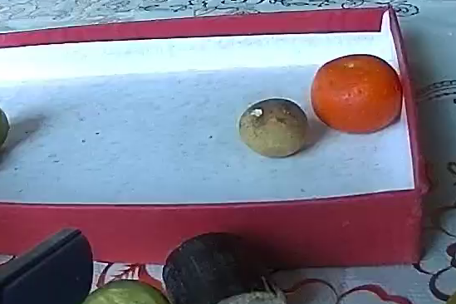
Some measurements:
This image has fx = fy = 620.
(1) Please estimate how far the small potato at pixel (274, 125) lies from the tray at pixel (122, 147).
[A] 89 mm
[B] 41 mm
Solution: [A]
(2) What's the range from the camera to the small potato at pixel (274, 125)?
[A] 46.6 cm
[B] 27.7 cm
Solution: [B]
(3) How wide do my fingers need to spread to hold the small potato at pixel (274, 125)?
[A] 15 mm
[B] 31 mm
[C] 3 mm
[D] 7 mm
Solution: [B]
